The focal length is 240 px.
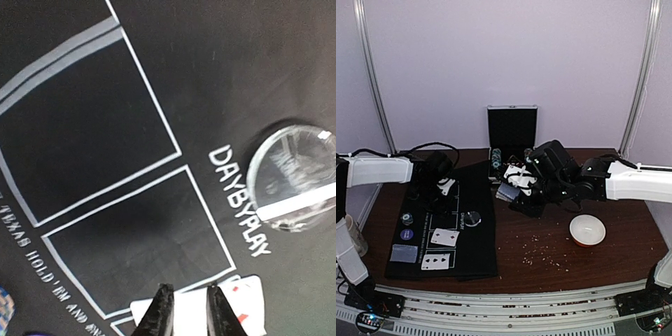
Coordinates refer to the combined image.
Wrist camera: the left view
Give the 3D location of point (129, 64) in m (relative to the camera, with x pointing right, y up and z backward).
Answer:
(-0.019, 0.050, -0.107)

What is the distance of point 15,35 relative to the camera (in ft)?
0.33

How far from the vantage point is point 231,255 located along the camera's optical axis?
129mm

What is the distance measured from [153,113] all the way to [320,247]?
0.14 meters

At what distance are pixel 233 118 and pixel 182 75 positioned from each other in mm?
33

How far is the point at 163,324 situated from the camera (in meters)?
0.06

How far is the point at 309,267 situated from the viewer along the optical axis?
0.13m

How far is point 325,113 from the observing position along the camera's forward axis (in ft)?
0.35

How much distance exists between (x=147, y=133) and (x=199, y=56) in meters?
0.05

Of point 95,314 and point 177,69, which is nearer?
point 177,69

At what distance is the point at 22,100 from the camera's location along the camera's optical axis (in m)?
0.11

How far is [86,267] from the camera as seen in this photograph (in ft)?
0.42

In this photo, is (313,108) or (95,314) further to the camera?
(95,314)

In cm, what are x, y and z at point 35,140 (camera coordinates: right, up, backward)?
(-7.1, 1.5, -11.4)

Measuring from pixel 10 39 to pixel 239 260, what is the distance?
0.19 meters

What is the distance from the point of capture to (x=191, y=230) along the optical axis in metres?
0.12

